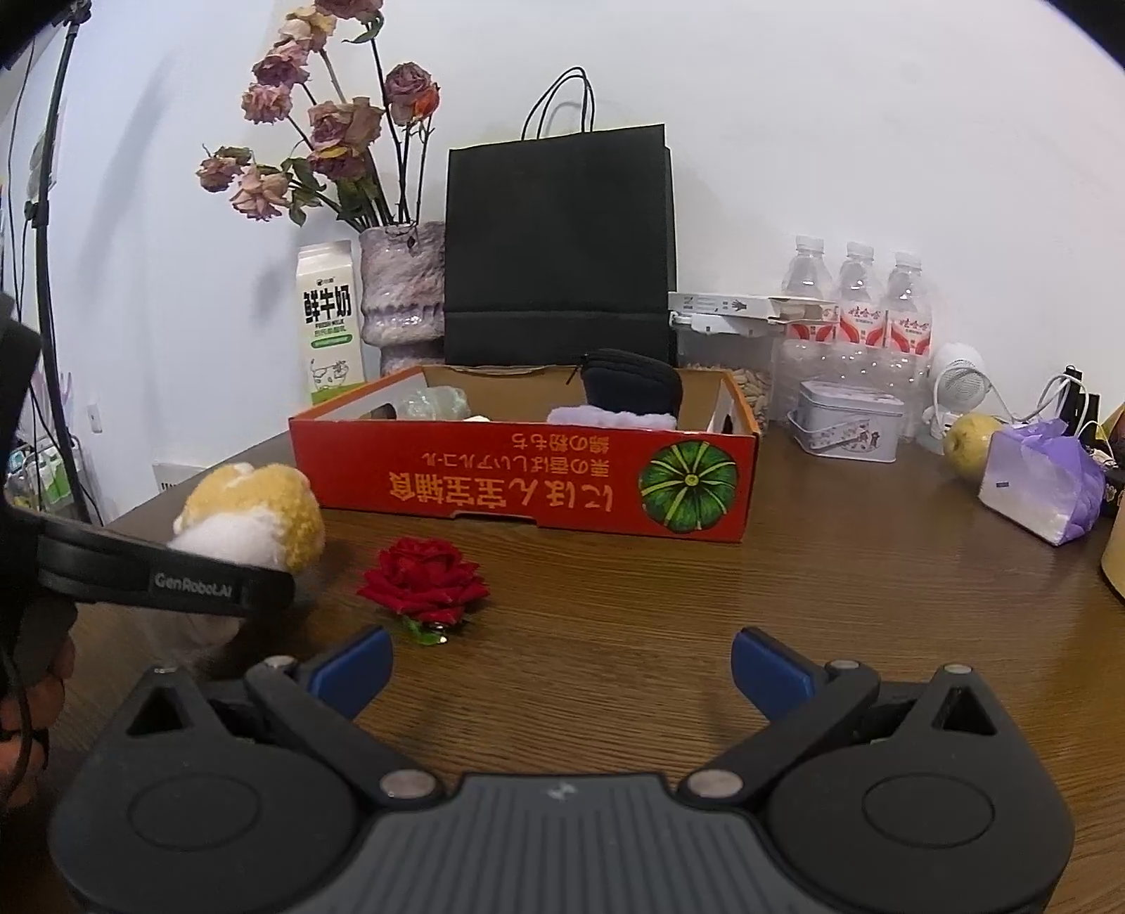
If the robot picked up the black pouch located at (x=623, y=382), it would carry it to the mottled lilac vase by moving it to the left in the frame.
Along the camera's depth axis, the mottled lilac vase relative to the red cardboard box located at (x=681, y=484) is farther.
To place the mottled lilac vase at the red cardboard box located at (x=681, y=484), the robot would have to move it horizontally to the right in the image.
